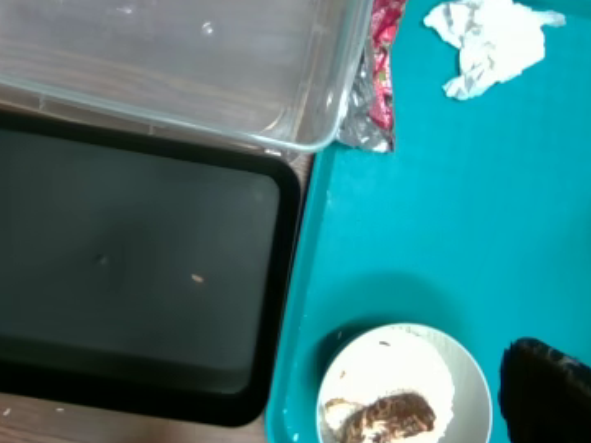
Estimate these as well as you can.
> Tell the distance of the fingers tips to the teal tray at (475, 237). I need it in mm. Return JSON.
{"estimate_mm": 368}
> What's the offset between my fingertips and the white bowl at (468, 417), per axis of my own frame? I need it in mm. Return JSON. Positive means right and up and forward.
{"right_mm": 157, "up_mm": -253, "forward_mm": 192}
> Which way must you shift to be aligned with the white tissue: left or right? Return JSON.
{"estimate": "right"}
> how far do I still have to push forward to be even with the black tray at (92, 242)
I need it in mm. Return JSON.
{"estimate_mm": 262}
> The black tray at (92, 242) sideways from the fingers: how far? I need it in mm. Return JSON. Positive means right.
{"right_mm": -116}
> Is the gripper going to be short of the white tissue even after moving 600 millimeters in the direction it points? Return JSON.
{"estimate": false}
